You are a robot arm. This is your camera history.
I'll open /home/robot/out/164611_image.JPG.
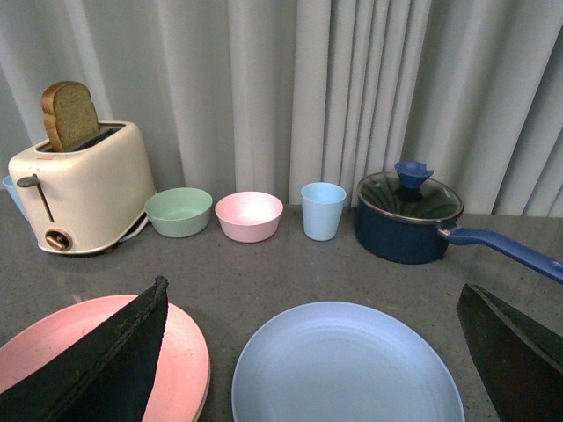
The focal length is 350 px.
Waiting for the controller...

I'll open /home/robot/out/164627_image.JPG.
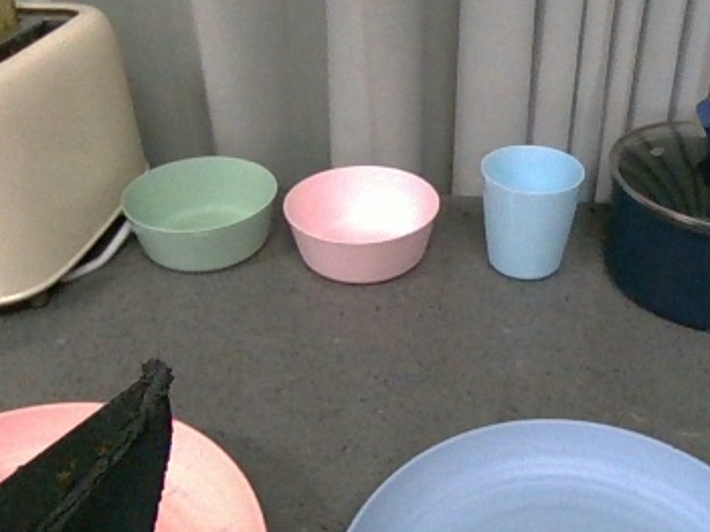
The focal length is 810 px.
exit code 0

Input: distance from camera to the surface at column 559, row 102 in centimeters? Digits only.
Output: 63.7
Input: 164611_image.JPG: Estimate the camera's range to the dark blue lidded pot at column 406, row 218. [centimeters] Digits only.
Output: 50.8
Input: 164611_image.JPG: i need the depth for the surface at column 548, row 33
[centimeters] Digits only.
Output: 52.0
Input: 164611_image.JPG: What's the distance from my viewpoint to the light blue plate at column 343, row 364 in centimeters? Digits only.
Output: 39.0
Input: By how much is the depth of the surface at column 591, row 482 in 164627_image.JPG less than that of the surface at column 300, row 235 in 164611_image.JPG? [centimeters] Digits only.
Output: 19.2
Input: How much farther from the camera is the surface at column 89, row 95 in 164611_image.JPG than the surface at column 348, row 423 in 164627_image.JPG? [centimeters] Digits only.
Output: 9.3
